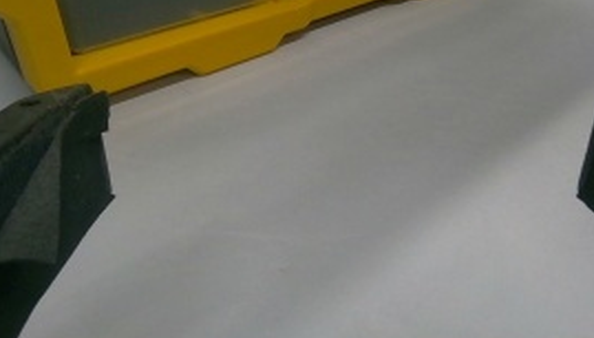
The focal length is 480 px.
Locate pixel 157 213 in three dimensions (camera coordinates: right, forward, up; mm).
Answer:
(-52, 185, -16)

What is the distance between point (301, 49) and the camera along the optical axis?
0.943 ft

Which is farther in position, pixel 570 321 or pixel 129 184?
pixel 129 184

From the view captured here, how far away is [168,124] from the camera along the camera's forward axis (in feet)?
0.74

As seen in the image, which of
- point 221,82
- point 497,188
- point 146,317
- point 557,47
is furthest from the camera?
point 557,47

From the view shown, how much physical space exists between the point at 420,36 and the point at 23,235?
28.6 cm

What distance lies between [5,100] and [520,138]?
25.0 centimetres

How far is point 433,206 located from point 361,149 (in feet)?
0.14

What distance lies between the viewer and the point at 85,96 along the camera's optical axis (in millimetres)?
87

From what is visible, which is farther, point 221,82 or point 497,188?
point 221,82

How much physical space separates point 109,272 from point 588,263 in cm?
17.0

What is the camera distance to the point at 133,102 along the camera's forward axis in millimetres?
239

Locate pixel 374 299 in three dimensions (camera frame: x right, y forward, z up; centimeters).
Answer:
(2.6, 16.1, -4.3)

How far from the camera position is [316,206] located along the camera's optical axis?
0.19m

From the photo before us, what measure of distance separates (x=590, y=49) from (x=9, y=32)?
332mm

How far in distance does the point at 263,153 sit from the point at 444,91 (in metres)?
0.11

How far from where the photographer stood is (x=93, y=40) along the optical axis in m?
0.22

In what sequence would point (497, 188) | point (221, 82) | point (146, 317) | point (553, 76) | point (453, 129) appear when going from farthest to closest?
point (553, 76) > point (221, 82) > point (453, 129) > point (497, 188) > point (146, 317)

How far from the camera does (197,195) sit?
0.632 ft

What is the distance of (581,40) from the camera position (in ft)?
1.04

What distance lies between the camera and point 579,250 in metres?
0.18

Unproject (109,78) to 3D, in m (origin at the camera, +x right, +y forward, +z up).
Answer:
(-0.086, 0.222, 0.042)

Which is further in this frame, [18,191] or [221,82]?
[221,82]
